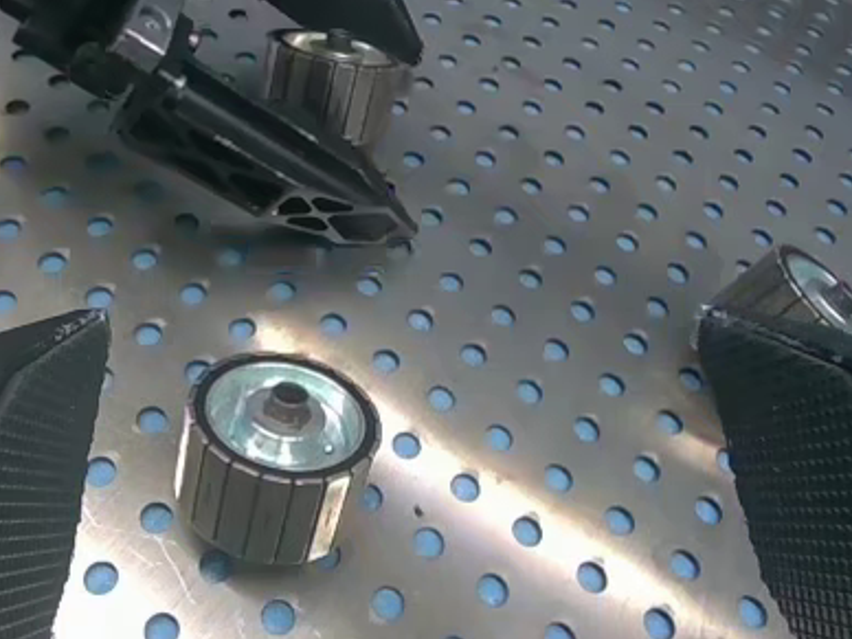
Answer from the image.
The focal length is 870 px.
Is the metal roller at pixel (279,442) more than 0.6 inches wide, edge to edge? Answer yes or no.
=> yes
